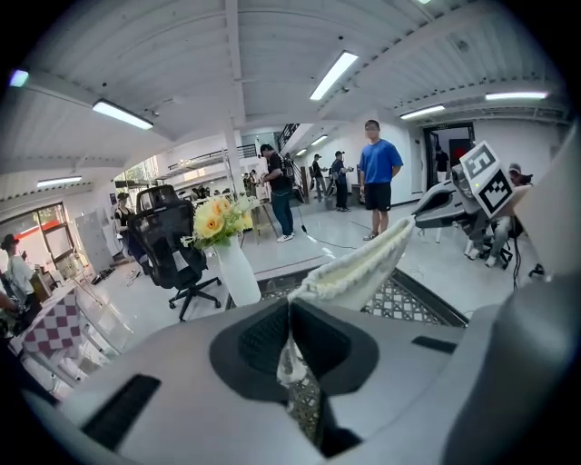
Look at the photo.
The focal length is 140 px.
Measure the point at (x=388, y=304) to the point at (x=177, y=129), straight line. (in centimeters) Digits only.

431.4

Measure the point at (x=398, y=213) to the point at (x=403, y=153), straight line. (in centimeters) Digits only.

193.2

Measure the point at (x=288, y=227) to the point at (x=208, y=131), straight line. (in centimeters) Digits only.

314.5

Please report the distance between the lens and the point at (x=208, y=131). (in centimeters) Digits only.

267.0

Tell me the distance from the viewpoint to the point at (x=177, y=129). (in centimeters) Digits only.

221.4

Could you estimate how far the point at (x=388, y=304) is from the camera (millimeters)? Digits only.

310

